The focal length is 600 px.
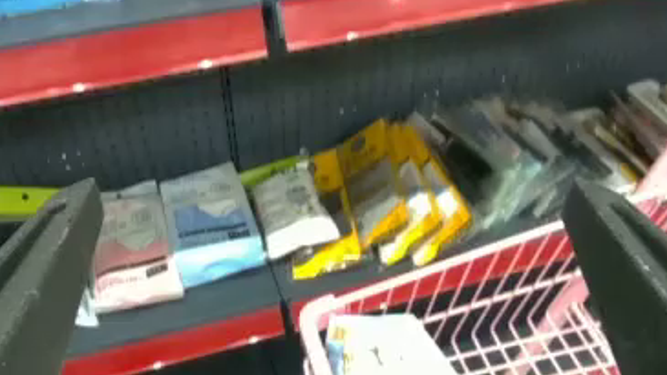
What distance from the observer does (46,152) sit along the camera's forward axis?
832 mm

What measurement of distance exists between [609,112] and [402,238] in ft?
1.700

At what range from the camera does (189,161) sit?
0.913 m

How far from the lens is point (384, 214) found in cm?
81.5

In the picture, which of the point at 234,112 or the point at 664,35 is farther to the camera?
the point at 664,35

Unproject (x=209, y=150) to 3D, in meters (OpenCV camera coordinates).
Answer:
(-0.193, -0.054, 0.913)

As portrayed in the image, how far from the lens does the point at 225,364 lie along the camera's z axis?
101.2cm

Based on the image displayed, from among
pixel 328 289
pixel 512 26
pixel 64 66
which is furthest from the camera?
pixel 512 26

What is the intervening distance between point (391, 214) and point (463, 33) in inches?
12.48

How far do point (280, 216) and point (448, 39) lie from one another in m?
0.380

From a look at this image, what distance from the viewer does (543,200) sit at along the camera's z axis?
88.4 centimetres

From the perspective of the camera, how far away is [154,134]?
34.15 inches

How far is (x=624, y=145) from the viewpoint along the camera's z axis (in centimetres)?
99.9

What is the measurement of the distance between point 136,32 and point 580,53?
0.802m

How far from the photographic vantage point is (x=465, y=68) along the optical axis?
3.194ft

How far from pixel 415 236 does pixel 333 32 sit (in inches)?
14.17

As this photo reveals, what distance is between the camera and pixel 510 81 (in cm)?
102.0

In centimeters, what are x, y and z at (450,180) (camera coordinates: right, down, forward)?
(16.2, -0.7, 85.0)

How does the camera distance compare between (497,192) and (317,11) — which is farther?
(497,192)

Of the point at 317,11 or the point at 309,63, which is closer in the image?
the point at 317,11

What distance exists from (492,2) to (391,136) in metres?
0.364

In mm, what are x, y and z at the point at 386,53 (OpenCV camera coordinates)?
(77, -196, 909)

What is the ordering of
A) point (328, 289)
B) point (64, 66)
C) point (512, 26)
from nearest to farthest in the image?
point (64, 66)
point (328, 289)
point (512, 26)
